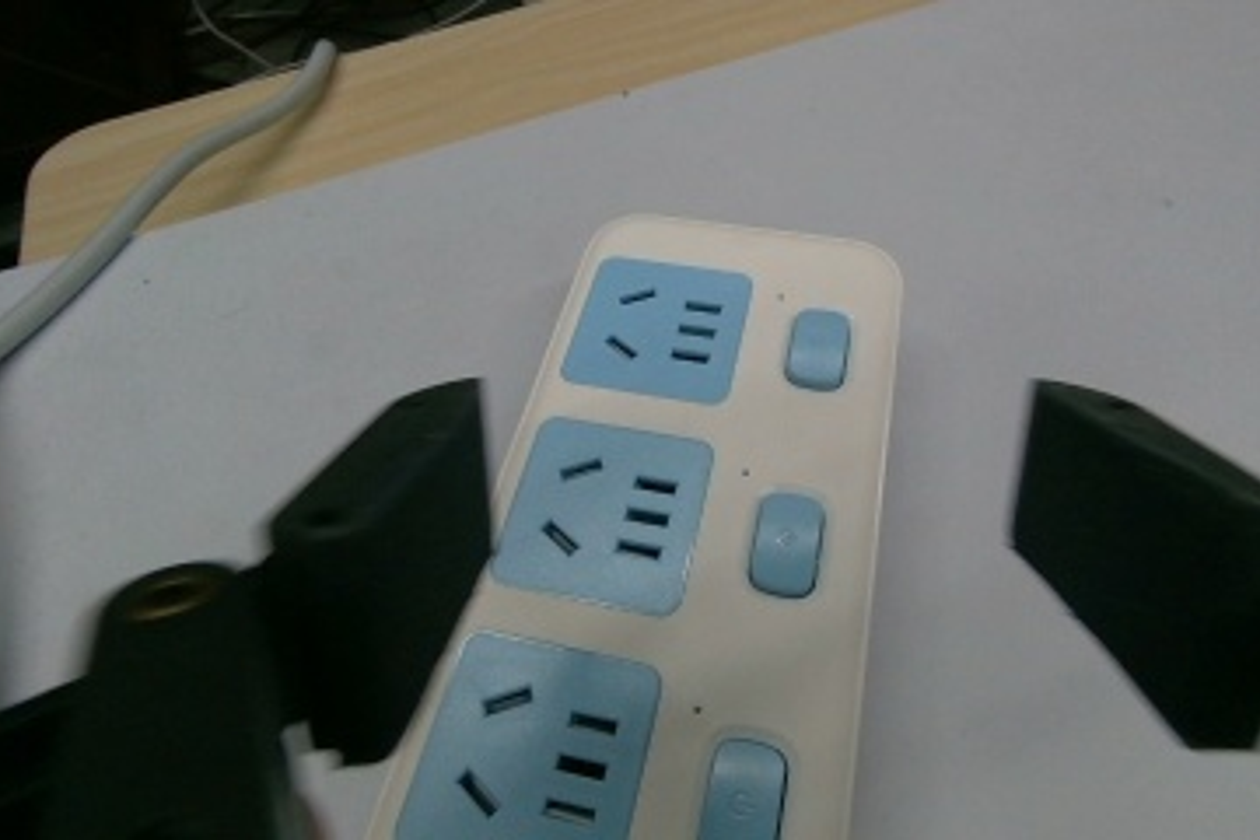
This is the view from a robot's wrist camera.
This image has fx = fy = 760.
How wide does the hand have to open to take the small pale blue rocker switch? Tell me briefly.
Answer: Looks like 1.2 cm.
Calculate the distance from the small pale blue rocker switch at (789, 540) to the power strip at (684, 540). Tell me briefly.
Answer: About 1.8 cm apart.
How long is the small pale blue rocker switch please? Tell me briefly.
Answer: About 1.8 cm.
